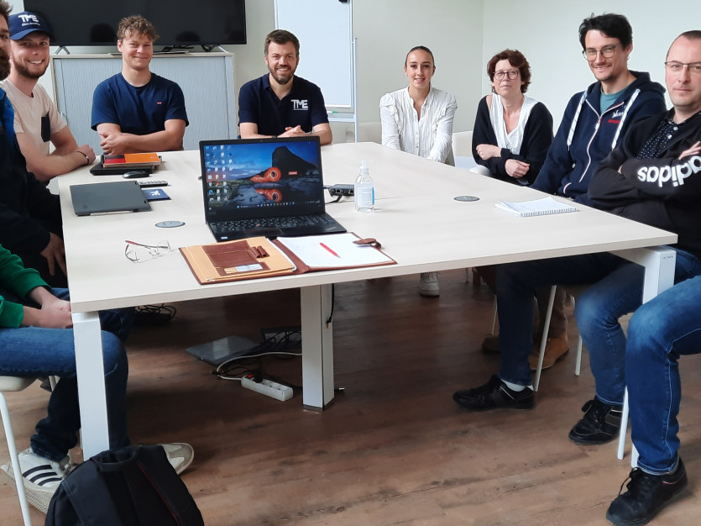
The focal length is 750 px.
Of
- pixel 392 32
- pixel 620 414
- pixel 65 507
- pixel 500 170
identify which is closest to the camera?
pixel 65 507

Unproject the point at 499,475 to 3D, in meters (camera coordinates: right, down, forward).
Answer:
(0.43, 0.60, 2.19)

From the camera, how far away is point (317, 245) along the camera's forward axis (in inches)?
78.8

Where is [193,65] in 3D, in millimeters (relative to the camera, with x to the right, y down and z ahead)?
(-1119, -1412, 5294)

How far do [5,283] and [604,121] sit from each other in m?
2.10

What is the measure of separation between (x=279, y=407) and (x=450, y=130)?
6.61 feet

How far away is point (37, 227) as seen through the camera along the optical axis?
2538 millimetres

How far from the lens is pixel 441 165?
3.22 m

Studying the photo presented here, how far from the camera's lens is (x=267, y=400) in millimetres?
2661

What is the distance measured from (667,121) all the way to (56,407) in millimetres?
2102

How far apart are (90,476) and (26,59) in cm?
206

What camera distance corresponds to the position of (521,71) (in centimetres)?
356

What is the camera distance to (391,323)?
3354 mm

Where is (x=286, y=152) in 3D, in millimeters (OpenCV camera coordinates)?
(-188, -327, 2202)

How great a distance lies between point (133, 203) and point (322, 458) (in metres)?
0.99

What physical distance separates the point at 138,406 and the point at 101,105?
68.0 inches

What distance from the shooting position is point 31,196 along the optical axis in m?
2.80

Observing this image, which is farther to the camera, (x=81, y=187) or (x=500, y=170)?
(x=500, y=170)

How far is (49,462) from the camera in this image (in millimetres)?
2154

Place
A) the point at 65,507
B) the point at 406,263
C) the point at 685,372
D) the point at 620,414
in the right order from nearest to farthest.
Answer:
1. the point at 65,507
2. the point at 406,263
3. the point at 620,414
4. the point at 685,372

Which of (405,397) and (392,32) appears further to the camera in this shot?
(392,32)

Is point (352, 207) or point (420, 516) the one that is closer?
point (420, 516)

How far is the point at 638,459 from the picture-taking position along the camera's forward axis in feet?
6.73
